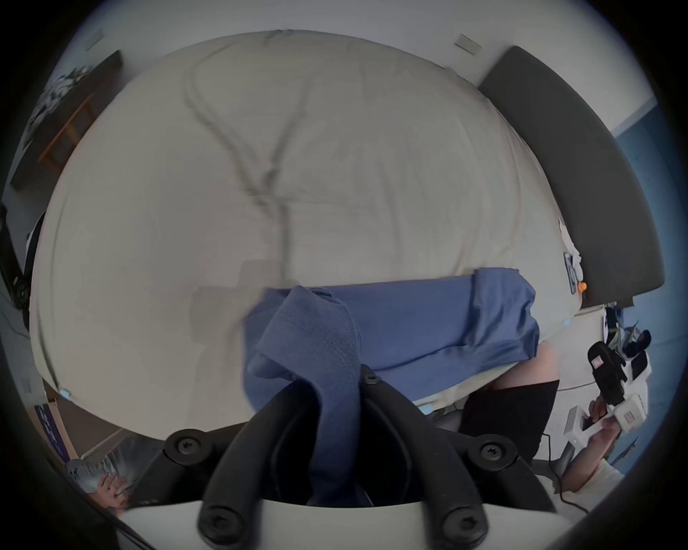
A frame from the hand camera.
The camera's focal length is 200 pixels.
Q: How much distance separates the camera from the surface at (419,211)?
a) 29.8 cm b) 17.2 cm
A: a
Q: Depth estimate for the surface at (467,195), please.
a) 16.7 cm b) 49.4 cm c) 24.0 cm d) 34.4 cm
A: d
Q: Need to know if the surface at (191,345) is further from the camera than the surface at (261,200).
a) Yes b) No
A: b
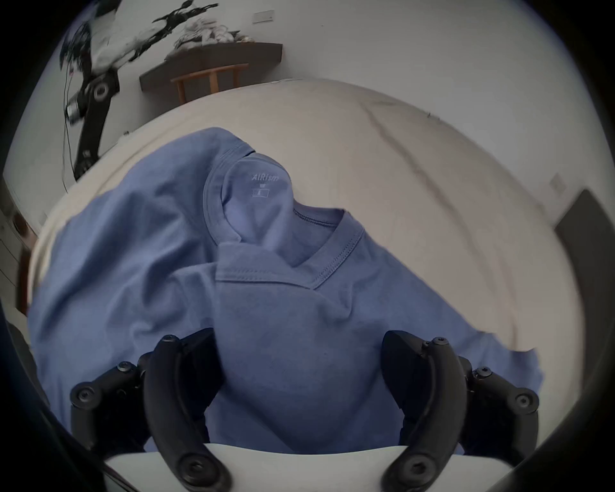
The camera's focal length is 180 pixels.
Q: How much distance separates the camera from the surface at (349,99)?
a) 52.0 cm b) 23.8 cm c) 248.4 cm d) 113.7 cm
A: a
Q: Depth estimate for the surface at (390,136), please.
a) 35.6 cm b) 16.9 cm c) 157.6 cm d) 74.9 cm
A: a
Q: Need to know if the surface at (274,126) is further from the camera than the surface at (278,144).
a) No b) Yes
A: b
